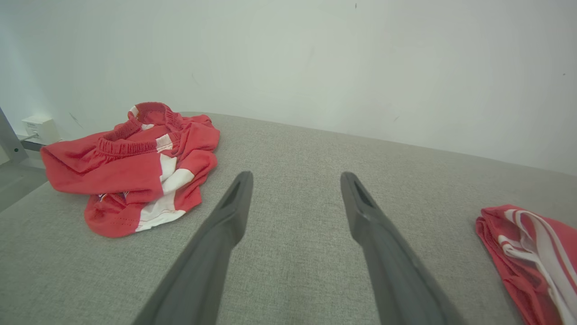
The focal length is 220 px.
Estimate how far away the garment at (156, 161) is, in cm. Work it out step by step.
Real size: about 17.5 cm
Endpoints: (85, 194), (219, 133)
Apparent size = sqrt((219 - 85)^2 + (194 - 133)^2) = 147 px
Depth = focal length * real size / apparent size = 220 * 17.5 / 147 = 26.2 cm
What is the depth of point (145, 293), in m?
0.17
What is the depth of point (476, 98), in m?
0.55
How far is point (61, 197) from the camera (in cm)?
23.3
